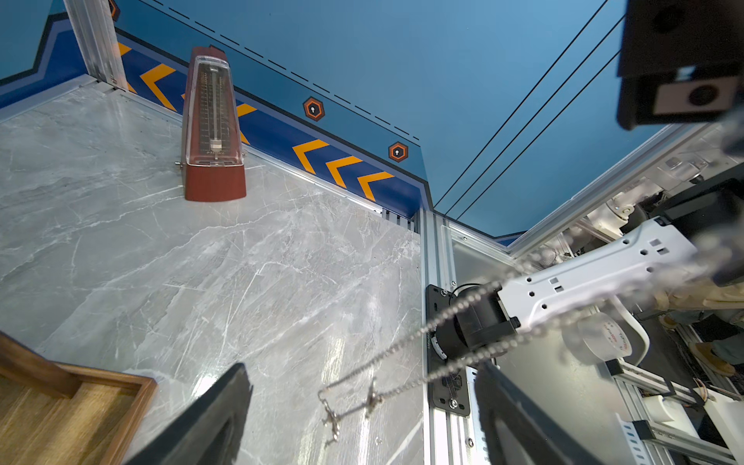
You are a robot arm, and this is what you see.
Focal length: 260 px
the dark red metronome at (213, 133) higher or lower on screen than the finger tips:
higher
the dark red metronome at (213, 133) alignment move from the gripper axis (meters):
0.215 to the left, 0.033 up
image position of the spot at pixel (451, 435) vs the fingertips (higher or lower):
lower
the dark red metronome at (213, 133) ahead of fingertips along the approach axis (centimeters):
33.1
